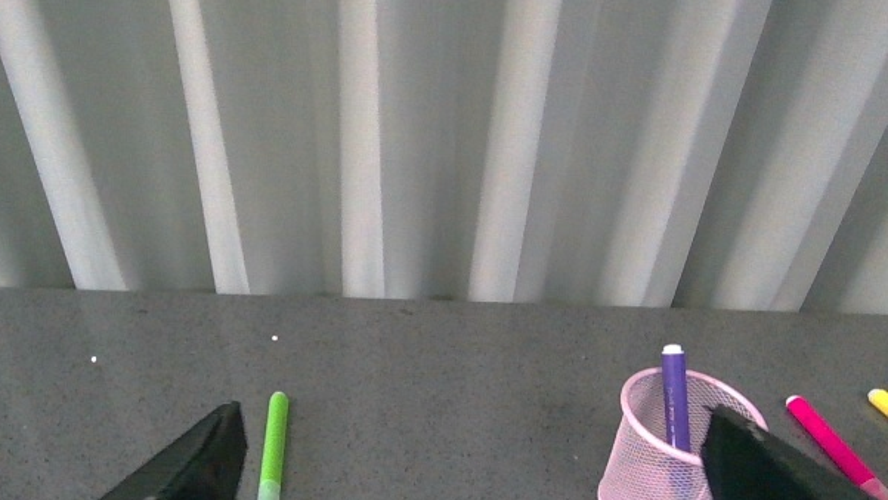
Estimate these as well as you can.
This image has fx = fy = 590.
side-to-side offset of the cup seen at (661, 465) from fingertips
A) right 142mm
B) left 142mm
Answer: A
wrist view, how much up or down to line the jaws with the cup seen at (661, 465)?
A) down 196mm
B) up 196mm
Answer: A
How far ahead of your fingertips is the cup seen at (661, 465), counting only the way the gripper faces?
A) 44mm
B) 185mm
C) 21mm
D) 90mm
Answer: B
